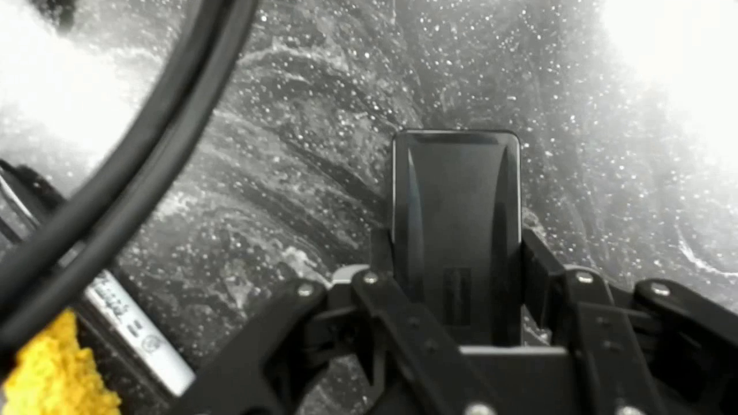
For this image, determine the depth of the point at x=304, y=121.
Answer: Somewhere near 18.7 centimetres.
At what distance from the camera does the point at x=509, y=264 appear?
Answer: Maybe 15.8 centimetres.
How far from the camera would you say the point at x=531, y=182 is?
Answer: Around 18.2 centimetres.
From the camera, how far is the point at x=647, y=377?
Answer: Approximately 7.7 centimetres.
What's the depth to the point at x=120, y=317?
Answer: Approximately 18.0 centimetres.
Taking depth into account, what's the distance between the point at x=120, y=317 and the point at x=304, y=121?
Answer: About 11.5 centimetres, straight-line.
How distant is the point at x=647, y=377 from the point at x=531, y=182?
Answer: I get 11.5 centimetres.
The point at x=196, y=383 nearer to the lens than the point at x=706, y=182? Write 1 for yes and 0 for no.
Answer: 1
